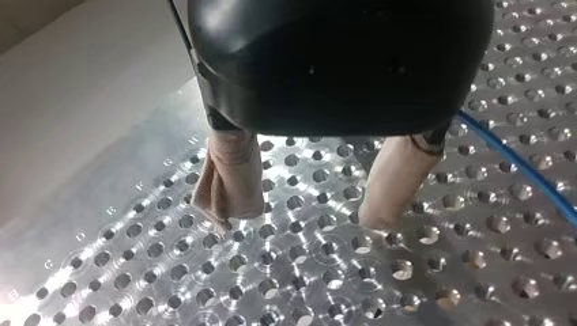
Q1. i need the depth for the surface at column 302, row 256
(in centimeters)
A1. 18.4 cm

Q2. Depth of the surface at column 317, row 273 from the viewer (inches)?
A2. 7.0 in

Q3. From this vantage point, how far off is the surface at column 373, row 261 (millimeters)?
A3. 175 mm

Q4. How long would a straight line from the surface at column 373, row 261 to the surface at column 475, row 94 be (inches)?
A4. 4.4 in

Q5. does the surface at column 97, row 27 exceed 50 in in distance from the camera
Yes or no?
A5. yes

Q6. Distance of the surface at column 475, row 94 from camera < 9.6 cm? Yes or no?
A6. no

